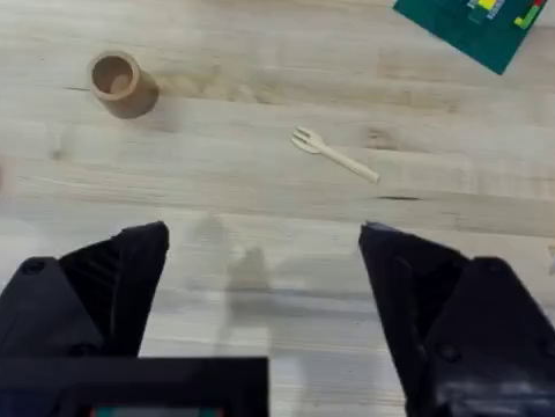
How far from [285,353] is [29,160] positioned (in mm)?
368

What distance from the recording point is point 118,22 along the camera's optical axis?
51.3 cm

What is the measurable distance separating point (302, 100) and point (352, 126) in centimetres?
6.8

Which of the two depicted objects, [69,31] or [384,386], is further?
[69,31]

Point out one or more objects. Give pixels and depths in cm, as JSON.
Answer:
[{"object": "fork", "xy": [333, 155], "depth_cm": 50.2}, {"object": "brown cylindrical cup", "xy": [121, 85], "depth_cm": 47.7}]

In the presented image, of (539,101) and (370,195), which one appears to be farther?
(539,101)

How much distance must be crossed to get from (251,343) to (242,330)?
0.017 meters

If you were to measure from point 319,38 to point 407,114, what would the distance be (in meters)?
0.144

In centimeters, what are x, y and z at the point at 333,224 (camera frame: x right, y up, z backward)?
(6.5, -1.8, -49.4)

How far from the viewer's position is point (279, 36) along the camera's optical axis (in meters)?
0.525

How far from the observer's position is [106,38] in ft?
1.671

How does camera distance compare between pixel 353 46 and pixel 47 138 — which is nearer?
pixel 47 138

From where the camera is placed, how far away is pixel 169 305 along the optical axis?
0.469 m

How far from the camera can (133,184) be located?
0.485 metres

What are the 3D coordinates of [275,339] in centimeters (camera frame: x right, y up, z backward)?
(-0.2, -14.5, -47.1)

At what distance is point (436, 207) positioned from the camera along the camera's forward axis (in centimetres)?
50.7

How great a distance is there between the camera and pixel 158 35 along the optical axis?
514mm

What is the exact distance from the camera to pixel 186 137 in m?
0.498
